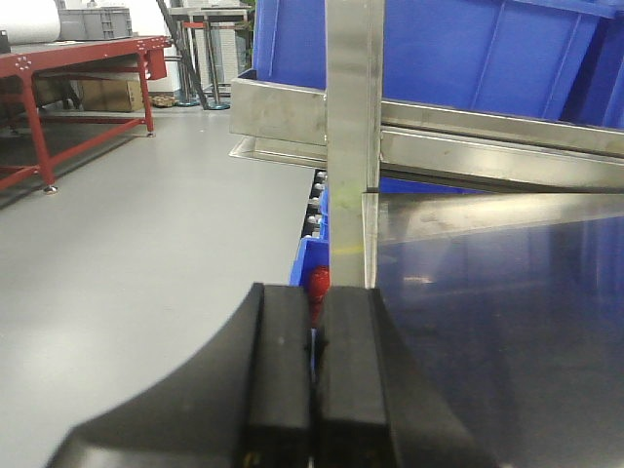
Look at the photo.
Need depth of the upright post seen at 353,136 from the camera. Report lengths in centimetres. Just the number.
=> 51.2
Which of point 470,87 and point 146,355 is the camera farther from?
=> point 146,355
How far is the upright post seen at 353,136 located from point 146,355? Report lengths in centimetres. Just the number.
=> 121.3
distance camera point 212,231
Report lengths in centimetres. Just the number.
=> 222.4
